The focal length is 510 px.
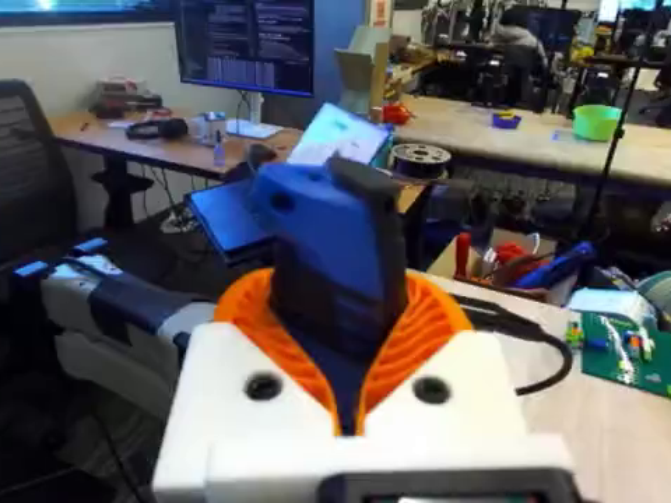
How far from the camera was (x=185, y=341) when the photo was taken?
0.403m

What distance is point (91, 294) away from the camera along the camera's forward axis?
1.504 feet

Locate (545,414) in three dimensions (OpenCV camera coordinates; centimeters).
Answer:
(26.6, 20.6, 65.1)

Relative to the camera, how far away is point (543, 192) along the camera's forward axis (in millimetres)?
3506

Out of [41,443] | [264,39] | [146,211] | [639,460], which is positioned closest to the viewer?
[639,460]

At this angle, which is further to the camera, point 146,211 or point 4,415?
point 146,211

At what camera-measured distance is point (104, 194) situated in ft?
8.498

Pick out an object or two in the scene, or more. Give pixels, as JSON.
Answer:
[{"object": "screwdriver", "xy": [333, 252]}]

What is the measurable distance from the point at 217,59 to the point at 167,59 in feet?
3.287

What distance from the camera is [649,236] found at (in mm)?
2328

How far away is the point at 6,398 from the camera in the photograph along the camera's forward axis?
72.30 inches

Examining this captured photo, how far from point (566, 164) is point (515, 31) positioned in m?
2.841

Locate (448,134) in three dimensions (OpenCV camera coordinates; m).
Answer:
(0.508, -0.530, 2.309)

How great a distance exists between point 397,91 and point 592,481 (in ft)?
8.325

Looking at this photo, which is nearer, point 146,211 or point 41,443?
point 41,443

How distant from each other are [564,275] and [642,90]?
7289 millimetres

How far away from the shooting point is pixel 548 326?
2.684ft

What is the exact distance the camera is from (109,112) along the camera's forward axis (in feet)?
7.425
